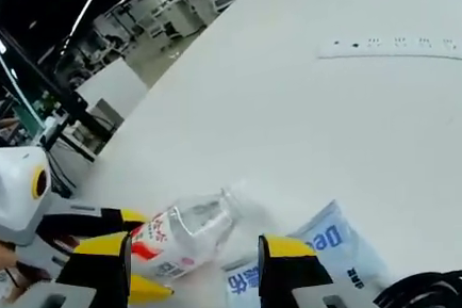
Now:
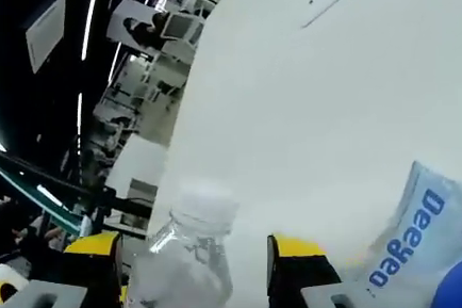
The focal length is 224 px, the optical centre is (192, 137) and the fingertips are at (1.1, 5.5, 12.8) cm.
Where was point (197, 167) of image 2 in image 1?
[167, 119]
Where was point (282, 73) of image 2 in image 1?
[277, 84]
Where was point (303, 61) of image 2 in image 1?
[300, 85]
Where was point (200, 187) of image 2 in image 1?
[162, 134]
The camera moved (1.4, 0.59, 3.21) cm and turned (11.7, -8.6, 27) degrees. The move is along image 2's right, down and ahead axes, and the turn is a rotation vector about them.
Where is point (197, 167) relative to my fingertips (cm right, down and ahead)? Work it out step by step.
Same point in image 1: (167, 119)
Lens distortion: small
Without the rotation = (167, 119) rotated by (-11.7, 8.6, -27) degrees = (205, 169)
Disparity in x = 205 - 197 = 8 px, too small to triangulate
Estimated depth ≈ 38.8 cm
Right of the camera = (x - centre x) * depth / focal length = (197 - 192) * 38.8 / 224 = 0.9 cm
Down from the camera = (y - centre y) * depth / focal length = (167 - 137) * 38.8 / 224 = 5.2 cm
From the fingertips = (right, down, depth) - fingertips = (0.9, 5.2, 38.8) - (1.1, 5.5, 12.8) = (-0.2, -0.3, 26.0) cm
Between the fingers? no
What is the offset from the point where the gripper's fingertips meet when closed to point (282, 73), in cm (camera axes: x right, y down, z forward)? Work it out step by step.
Same point in image 1: (277, 84)
Lens distortion: too large to triangulate
Estimated depth ≈ 25.7 cm
Right of the camera ≈ 11.4 cm
Down from the camera ≈ -8.1 cm
From the fingertips = (right, down, depth) - fingertips = (11.4, -8.1, 25.7) - (1.1, 5.5, 12.8) = (10.3, -13.6, 12.9) cm
Between the fingers? no
